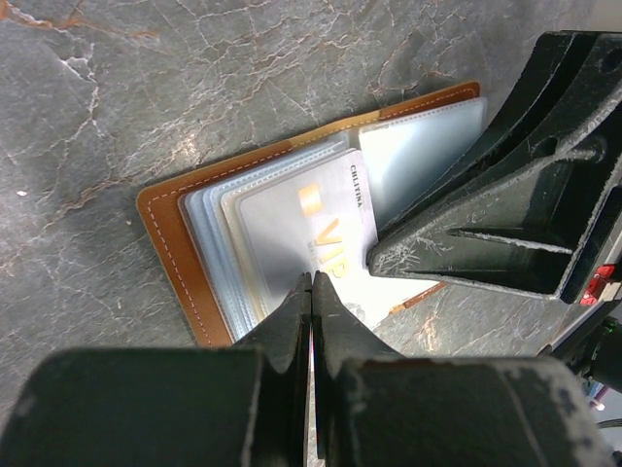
1. How far are the pincers' tips from the pale credit card at column 302, row 218 in m?
0.03 m
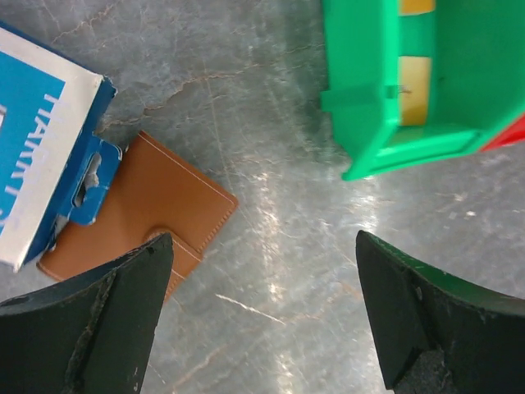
2. How far are the pincers' tips from the blue-and-white box at column 41, row 131 in m?
0.13 m
